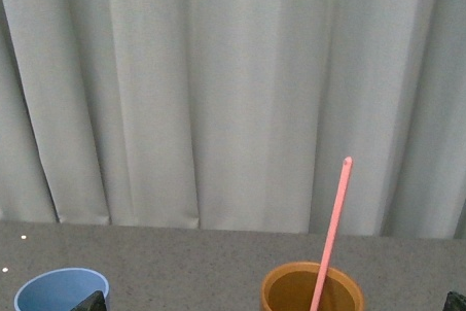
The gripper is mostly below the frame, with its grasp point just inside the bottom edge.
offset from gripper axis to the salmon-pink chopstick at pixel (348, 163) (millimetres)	87 to the right, then 66 down
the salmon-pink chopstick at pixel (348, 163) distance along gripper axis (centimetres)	23.7
